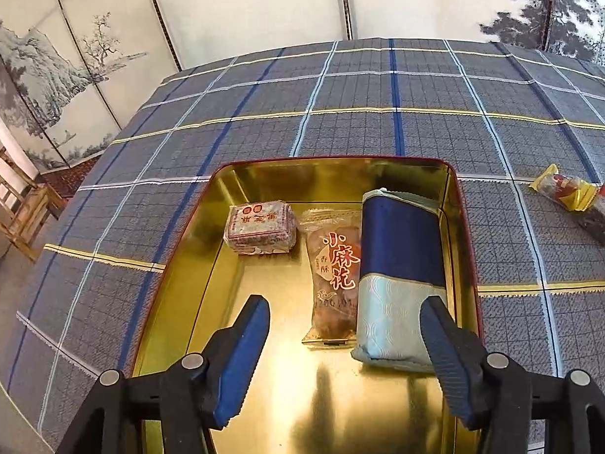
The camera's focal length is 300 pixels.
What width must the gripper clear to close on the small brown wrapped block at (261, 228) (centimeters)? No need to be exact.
About 4 centimeters
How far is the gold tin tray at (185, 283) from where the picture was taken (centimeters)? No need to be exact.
About 18 centimeters
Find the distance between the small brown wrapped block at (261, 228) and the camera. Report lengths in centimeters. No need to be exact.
About 21 centimeters
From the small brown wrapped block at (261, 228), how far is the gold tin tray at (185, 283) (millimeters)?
About 67 millimeters
